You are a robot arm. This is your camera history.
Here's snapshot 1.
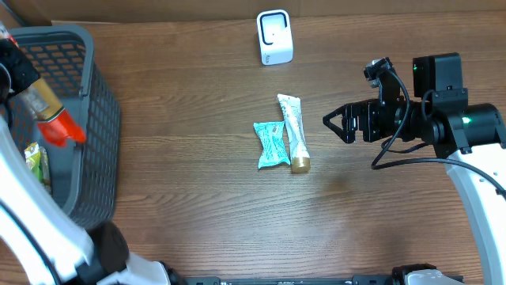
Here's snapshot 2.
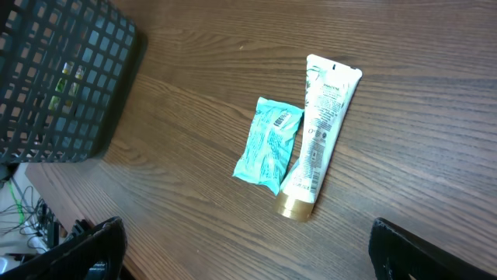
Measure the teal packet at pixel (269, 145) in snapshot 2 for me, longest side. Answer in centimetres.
12.3 centimeters.
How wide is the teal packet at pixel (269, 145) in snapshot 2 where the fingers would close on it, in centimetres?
6.6 centimeters.
